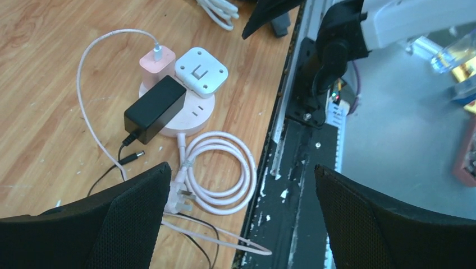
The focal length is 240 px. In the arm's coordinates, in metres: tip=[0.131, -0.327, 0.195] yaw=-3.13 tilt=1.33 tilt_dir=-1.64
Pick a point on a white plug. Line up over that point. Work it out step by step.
White plug: pixel (202, 73)
Where the gripper would land: (199, 210)
Offset right in the image ~ -0.020 m
Offset up in the image ~ 0.173 m
Image right, in the arm's axes = (cos(yaw), sin(yaw)) = (cos(-3.13), sin(-3.13)) = (-1.000, -0.012)
Image up, in the arm's axes = (-sin(yaw), cos(yaw)) = (0.012, -1.000)
Move = offset right * image right + offset up * image up = -0.020 * (-1.000, -0.012) + 0.173 * (0.012, -1.000) = (0.022, -0.173) m
Goal = tip + move = (0.131, -0.327) + (0.022, -0.173) = (0.153, -0.500) m
Distance to move = sqrt(0.022**2 + (-0.173)**2) = 0.174 m
Lined up already (within 0.02 m)? 0.174 >= 0.02, so no
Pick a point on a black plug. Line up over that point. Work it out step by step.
Black plug: pixel (154, 109)
Where the gripper would land: (199, 210)
Offset right in the image ~ -0.069 m
Offset up in the image ~ 0.090 m
Image right, in the arm's axes = (cos(yaw), sin(yaw)) = (cos(-3.13), sin(-3.13)) = (-1.000, -0.012)
Image up, in the arm's axes = (-sin(yaw), cos(yaw)) = (0.012, -1.000)
Move = offset right * image right + offset up * image up = -0.069 * (-1.000, -0.012) + 0.090 * (0.012, -1.000) = (0.070, -0.089) m
Goal = tip + move = (0.131, -0.327) + (0.070, -0.089) = (0.201, -0.416) m
Distance to move = sqrt(0.070**2 + (-0.089)**2) = 0.113 m
Lined up already (within 0.02 m)? 0.113 >= 0.02, so no
